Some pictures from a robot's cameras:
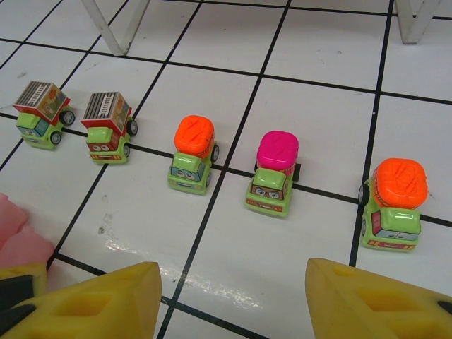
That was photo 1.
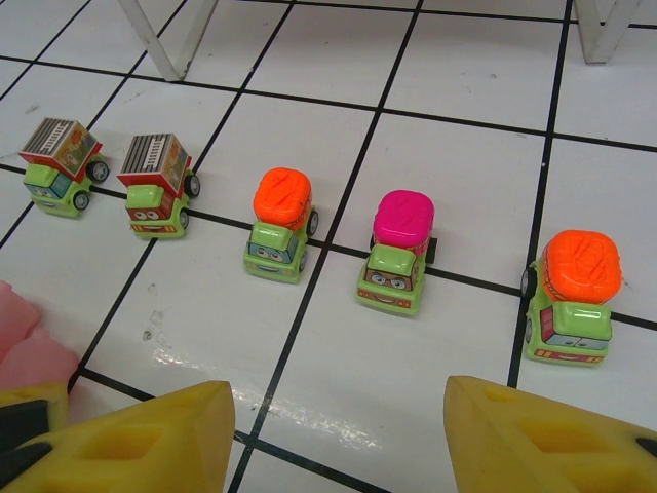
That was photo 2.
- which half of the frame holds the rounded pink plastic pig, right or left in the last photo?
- Left.
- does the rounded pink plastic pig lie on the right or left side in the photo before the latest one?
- Left.
